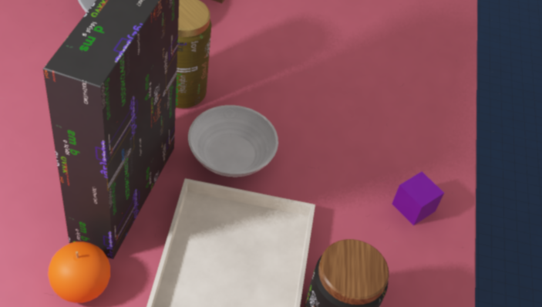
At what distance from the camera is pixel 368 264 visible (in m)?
0.833

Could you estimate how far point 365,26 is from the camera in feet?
4.079

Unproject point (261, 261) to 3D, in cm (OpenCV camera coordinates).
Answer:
(-1.1, 13.1, 93.6)

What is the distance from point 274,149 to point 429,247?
23.4 centimetres

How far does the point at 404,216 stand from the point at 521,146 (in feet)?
4.748

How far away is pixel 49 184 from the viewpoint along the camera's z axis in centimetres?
97.4

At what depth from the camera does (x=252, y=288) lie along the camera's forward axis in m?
0.911

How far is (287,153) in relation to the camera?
1.053m

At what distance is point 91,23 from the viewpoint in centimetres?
74.3

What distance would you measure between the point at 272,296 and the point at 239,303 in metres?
0.041

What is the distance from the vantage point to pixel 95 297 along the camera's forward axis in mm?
860

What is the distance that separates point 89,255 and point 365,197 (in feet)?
1.220

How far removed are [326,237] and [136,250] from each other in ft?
0.779

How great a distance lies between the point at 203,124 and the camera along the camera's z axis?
3.409 ft

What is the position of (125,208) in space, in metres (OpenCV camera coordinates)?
(-0.170, 0.064, 0.896)

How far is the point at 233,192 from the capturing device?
3.200 feet

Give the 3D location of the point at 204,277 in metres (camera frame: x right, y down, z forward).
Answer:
(-0.079, 0.147, 0.913)
